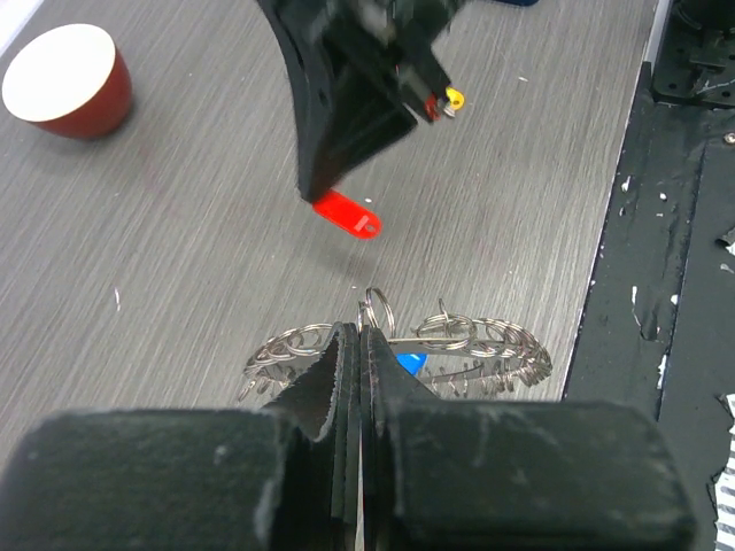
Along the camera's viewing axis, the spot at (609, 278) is 13.4 in out.
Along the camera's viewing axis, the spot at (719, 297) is 12.6 in out.
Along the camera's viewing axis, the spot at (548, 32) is 16.9 in out.
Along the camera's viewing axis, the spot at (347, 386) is 3.6 in out.
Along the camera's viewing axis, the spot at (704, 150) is 14.2 in out.
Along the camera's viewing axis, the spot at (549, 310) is 13.3 in out.
